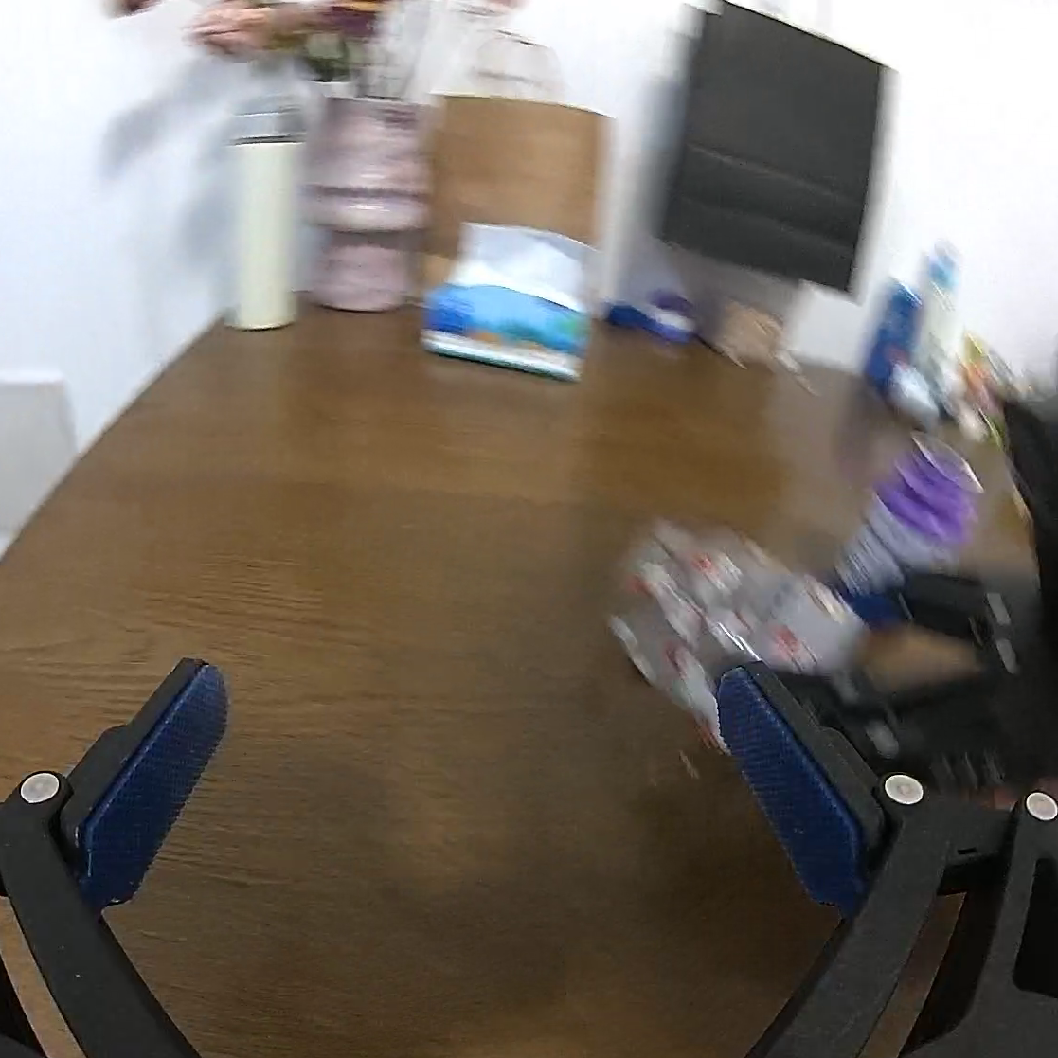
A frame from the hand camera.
How far is the tissue box from where the picture was taken? Roughly 49.7 cm.
would the tissue box be more than 7 cm across
True or false? True.
